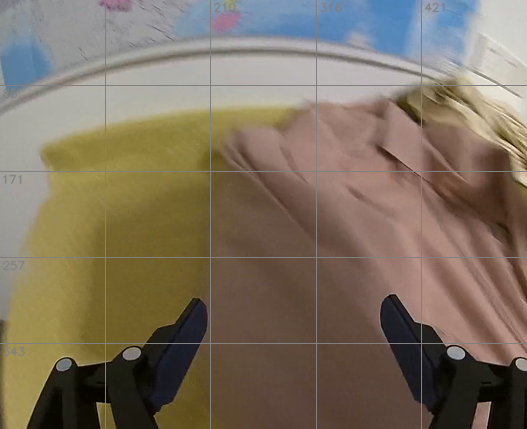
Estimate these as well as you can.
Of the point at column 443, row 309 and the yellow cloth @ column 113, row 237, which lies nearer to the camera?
The point at column 443, row 309.
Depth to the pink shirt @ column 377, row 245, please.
Around 23.4 centimeters.
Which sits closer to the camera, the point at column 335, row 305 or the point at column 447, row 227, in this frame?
The point at column 335, row 305.
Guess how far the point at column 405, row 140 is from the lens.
Around 31.2 centimeters.
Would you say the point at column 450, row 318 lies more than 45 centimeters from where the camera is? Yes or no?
No.
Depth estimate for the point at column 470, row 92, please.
Around 28.3 centimeters.
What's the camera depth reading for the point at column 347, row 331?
Around 18.2 centimeters.
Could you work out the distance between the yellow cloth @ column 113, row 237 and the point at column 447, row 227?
Around 40.0 centimeters.
